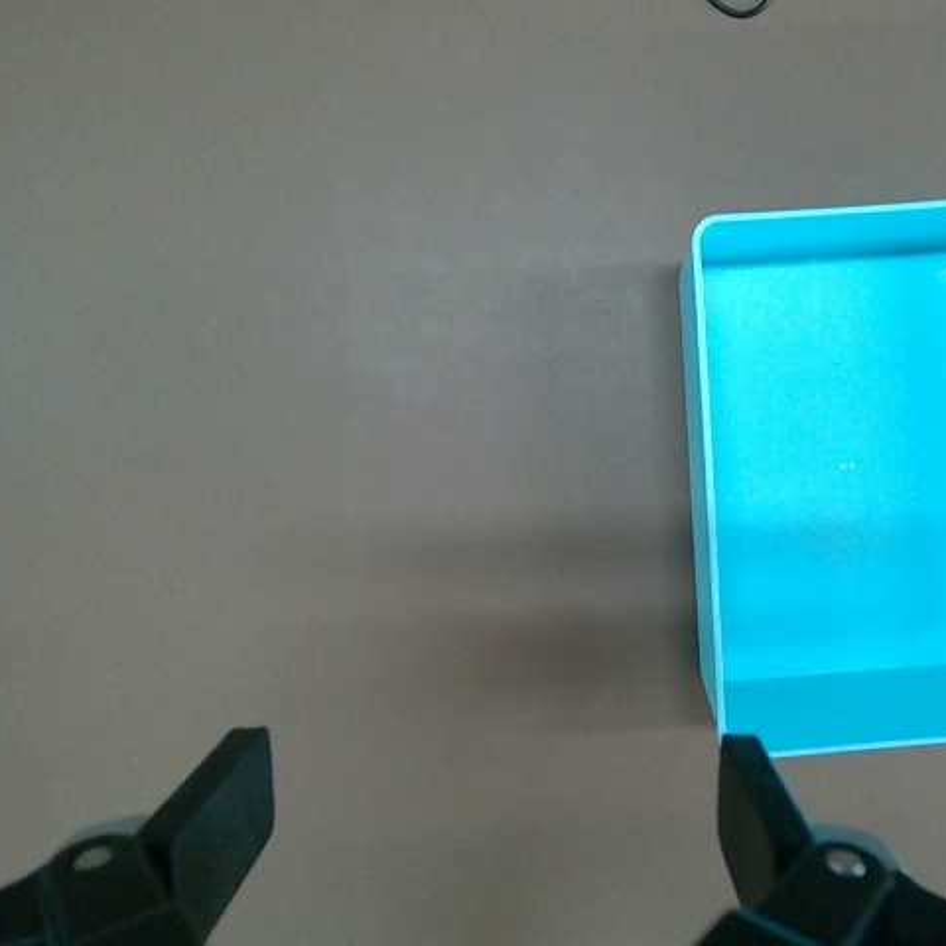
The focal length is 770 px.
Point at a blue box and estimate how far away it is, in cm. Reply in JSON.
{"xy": [706, 495], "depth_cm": 45.4}
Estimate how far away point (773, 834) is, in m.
0.114
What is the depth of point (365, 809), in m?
0.566
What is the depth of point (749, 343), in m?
0.529
